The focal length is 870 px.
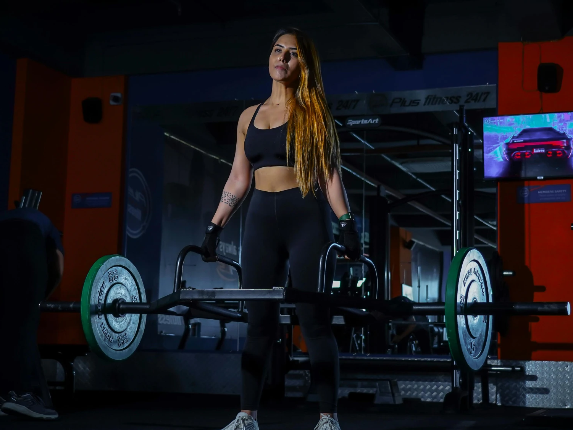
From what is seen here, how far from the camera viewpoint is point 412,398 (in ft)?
21.6

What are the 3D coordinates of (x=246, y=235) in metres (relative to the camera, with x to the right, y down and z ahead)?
(-0.14, 0.07, 3.10)

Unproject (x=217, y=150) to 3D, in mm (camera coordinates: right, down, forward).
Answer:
(-677, -630, 8505)

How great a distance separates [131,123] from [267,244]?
5.32 metres

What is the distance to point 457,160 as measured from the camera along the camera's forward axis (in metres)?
5.99

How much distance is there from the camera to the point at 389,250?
26.8ft

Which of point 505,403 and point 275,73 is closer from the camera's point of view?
point 275,73

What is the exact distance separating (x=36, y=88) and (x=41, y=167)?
72 centimetres

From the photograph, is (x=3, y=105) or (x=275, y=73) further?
(x=3, y=105)

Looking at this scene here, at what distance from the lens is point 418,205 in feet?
28.0

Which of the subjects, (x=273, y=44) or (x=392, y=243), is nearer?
(x=273, y=44)

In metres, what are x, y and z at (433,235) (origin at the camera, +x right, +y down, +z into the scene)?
(1.39, 0.20, 8.26)

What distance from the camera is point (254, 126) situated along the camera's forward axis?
10.4 ft

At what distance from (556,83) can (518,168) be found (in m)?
0.72

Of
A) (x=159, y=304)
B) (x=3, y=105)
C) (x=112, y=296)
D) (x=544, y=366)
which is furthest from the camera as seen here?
(x=3, y=105)

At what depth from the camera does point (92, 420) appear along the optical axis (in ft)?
13.8

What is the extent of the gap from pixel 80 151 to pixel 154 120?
779 millimetres

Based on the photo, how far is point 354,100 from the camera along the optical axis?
7.45 metres

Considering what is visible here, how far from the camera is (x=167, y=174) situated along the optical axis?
27.2 feet

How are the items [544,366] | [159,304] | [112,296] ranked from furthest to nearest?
[544,366] → [112,296] → [159,304]

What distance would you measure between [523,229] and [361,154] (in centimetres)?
181

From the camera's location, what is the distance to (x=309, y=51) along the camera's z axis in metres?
3.19

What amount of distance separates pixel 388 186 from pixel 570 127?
1.98m
